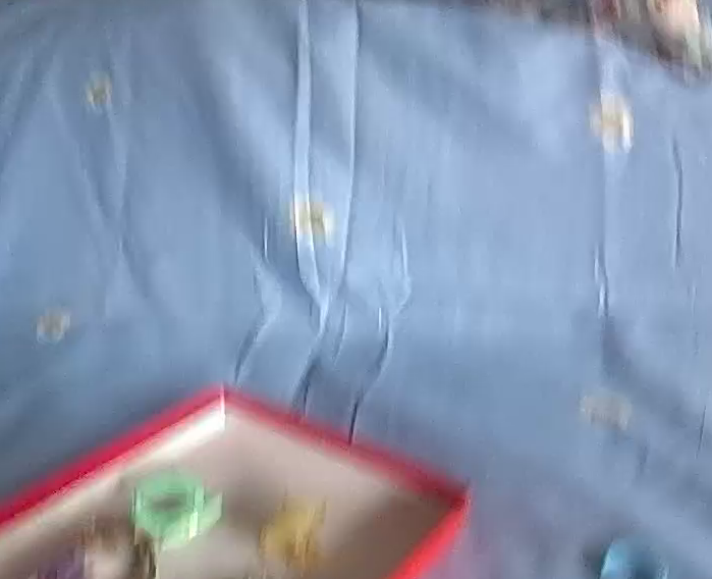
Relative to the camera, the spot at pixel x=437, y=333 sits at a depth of 572 millimetres.
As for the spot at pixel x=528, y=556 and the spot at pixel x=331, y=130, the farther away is the spot at pixel x=331, y=130.
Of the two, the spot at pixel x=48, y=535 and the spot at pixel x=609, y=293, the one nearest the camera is the spot at pixel x=48, y=535.
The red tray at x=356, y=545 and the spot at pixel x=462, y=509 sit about 67 millimetres from each other.
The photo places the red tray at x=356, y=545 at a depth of 345 millimetres.
